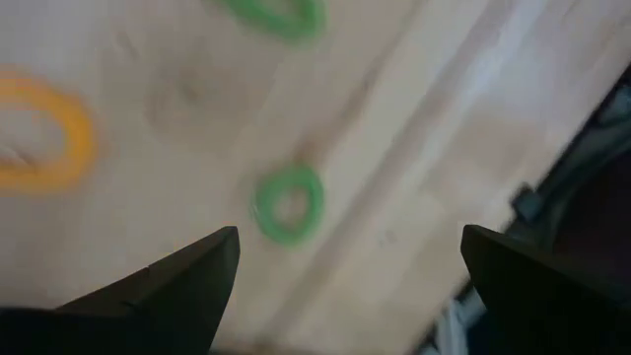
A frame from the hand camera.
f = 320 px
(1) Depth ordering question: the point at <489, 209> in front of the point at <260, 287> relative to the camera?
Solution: nope
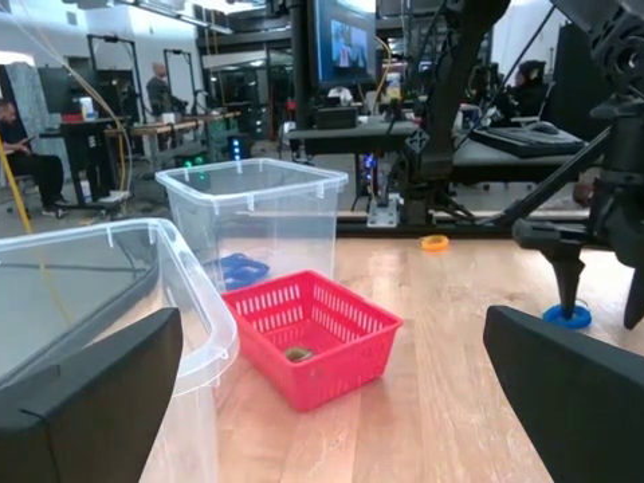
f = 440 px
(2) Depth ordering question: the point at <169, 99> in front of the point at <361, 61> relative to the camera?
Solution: nope
